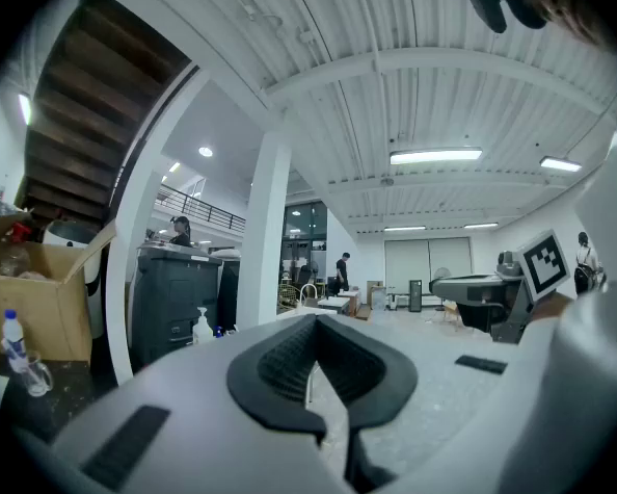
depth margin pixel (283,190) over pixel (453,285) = 3.9 feet
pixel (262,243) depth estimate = 3.7 feet
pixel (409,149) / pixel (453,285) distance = 7.7 feet
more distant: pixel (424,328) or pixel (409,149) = Pixel (424,328)
